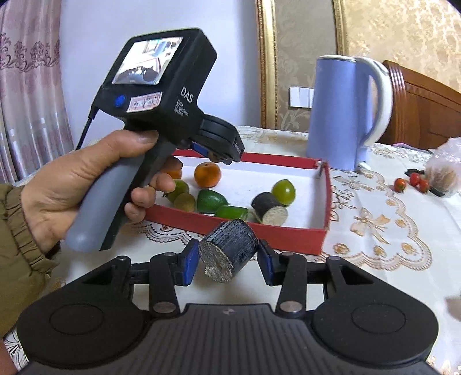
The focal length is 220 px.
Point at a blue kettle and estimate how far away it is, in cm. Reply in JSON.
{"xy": [343, 128], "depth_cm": 35.7}
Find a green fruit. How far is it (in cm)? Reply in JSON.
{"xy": [284, 190], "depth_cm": 27.4}
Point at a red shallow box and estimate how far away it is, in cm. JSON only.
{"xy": [303, 233], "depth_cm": 19.6}
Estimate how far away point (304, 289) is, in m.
0.065
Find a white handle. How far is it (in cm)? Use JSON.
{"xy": [380, 74], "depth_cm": 25.4}
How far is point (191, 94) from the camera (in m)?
0.138
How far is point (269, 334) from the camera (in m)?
0.046
